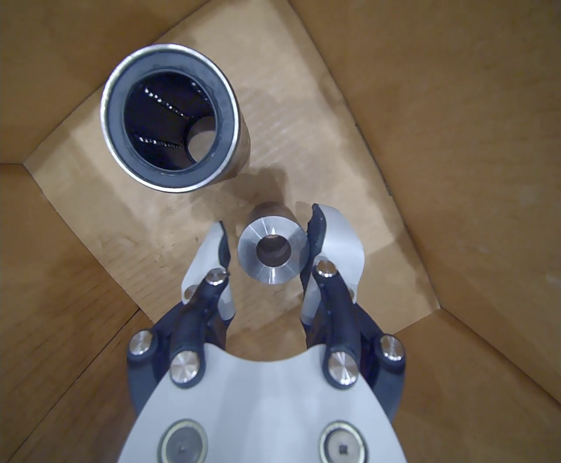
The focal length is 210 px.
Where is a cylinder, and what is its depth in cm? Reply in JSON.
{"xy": [174, 127], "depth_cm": 11.6}
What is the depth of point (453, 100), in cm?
6.7
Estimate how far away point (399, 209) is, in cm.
15.1
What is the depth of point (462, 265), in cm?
11.4
